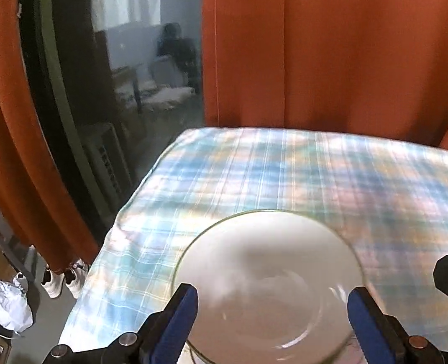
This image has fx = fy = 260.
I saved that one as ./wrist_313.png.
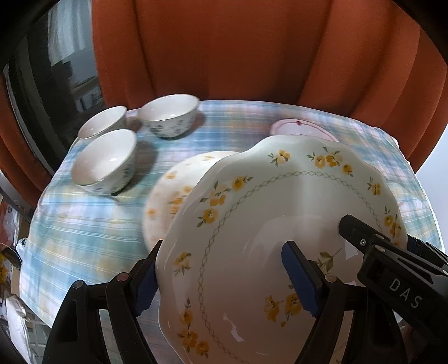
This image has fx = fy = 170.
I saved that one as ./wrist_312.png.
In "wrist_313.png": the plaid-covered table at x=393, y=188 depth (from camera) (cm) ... 40.3
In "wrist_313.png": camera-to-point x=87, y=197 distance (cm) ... 117.0
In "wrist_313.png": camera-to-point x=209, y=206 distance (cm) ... 40.0
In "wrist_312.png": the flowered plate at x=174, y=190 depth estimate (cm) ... 22.6
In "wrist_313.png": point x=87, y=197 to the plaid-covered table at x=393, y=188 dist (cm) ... 126.6
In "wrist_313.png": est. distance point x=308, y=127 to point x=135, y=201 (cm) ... 41.7
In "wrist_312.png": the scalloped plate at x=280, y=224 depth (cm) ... 12.7
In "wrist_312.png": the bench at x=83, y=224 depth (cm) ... 21.3
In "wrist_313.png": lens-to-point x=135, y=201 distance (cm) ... 42.8
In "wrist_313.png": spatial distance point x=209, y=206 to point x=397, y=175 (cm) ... 37.1
